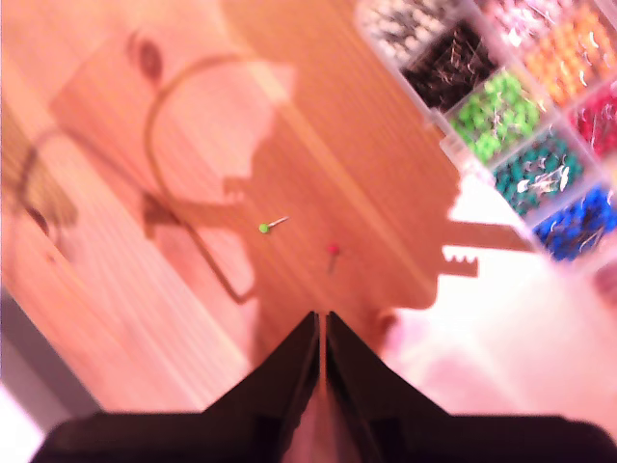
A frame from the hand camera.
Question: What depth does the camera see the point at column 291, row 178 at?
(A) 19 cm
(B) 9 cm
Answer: A

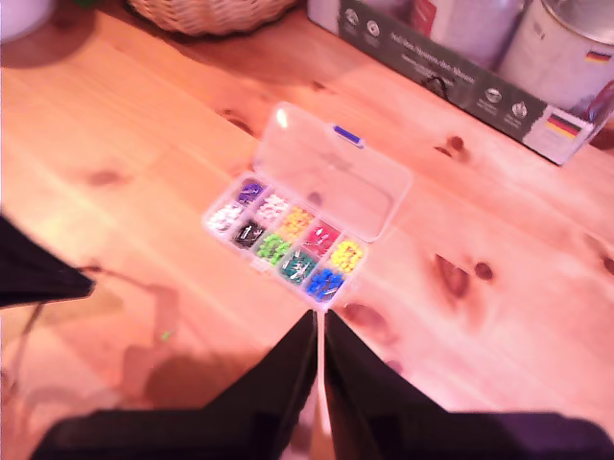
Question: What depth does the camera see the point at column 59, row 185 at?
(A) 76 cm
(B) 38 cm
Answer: B

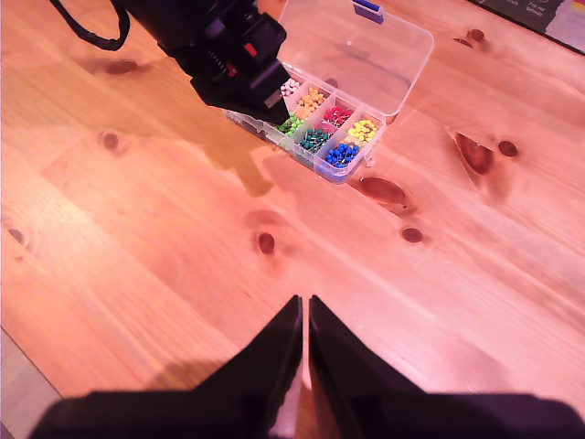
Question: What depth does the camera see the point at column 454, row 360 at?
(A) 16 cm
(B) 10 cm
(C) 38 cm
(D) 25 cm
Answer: D

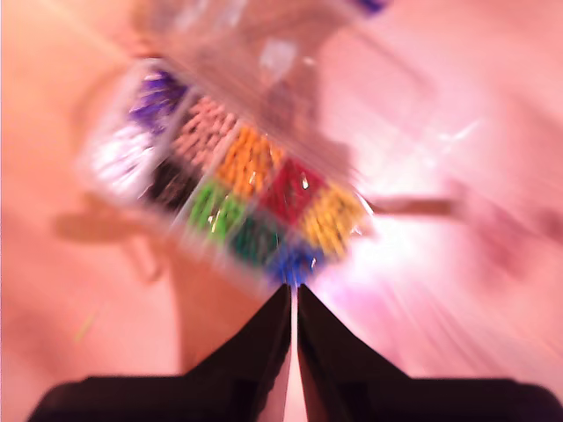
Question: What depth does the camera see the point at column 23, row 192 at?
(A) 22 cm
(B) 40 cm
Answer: A

